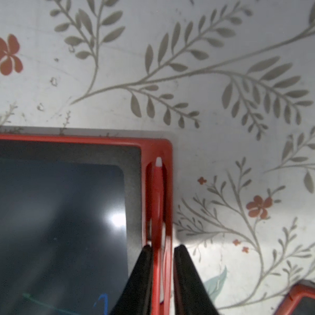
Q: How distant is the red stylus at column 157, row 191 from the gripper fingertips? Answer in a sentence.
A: The gap between the jaw tips and the red stylus at column 157, row 191 is about 0.035 m.
